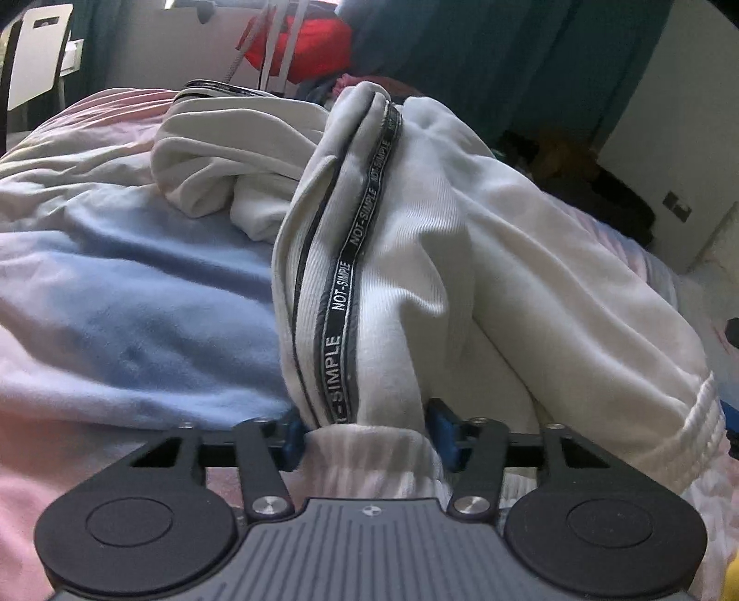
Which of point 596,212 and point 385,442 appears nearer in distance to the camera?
point 385,442

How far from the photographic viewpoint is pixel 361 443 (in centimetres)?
10.6

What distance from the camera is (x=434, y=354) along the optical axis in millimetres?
132

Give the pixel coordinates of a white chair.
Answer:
(36, 50)

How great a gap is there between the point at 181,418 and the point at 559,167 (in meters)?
1.887

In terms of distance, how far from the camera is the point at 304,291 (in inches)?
5.10

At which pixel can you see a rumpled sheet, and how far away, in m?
[115, 315], 0.147 m

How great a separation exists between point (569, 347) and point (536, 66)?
1880mm

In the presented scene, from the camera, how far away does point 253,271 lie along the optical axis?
0.697 feet

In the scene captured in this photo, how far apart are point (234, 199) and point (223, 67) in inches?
62.09

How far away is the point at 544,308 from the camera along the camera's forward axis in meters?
0.168

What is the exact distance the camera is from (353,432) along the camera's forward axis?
4.22 inches

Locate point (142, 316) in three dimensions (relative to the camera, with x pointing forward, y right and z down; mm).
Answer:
(154, -122, -2)

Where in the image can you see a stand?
(288,53)

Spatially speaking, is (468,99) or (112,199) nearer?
(112,199)

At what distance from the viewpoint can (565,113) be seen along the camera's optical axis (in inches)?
58.17

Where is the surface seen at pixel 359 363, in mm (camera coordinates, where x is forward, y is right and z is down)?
(117, -5, 15)

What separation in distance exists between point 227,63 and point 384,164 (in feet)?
5.511

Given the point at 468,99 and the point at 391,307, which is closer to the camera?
the point at 391,307

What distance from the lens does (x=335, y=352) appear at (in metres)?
0.120
